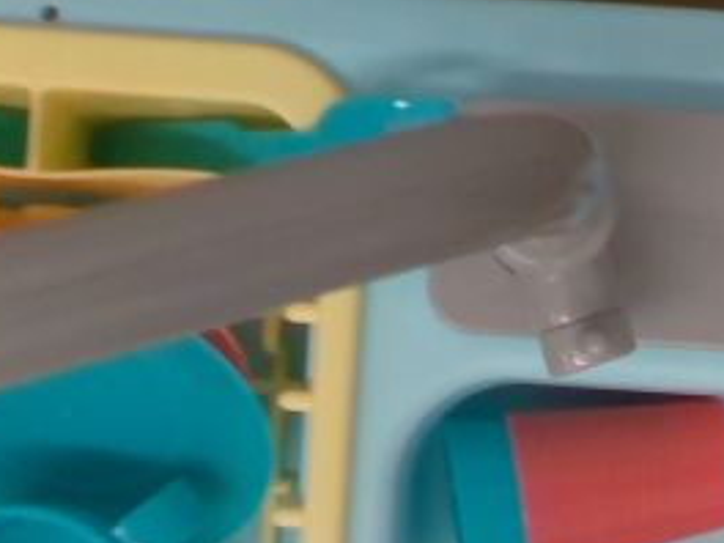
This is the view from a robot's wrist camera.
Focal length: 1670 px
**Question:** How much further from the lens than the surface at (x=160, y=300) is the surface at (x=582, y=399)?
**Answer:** 20.8 cm

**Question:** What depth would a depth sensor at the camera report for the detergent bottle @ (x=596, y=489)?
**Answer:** 37.9 cm

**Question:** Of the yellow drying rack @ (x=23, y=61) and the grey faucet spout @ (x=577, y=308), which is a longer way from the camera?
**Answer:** the yellow drying rack

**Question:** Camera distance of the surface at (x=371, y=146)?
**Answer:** 21.1 cm

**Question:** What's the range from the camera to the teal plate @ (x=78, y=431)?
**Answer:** 39.3 cm

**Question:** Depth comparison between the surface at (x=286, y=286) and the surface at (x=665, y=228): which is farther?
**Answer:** the surface at (x=665, y=228)

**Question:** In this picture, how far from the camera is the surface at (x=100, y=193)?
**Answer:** 37.6 cm

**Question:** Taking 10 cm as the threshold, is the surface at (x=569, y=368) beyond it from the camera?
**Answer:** yes

